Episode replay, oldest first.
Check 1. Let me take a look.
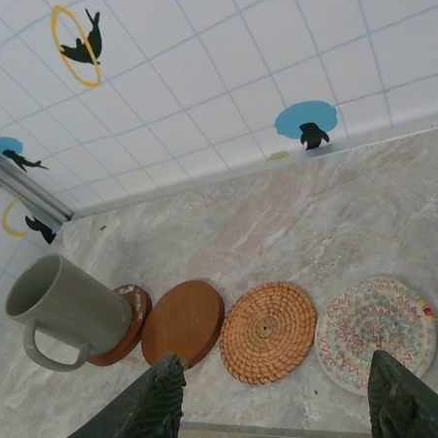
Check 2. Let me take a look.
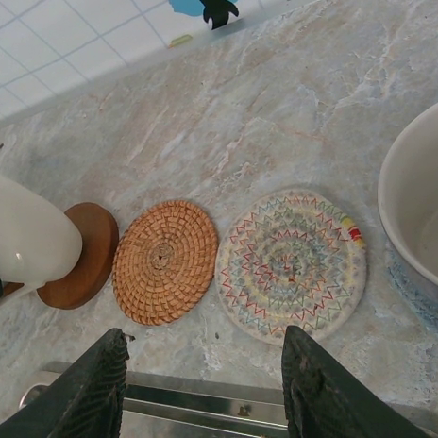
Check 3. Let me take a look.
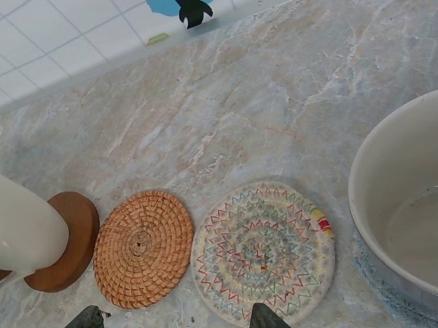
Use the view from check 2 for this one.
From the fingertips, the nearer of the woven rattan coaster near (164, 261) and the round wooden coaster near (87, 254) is the woven rattan coaster.
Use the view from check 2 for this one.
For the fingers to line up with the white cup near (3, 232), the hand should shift 14.7 cm left.
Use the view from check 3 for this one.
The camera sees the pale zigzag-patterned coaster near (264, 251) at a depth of 24.5 cm.
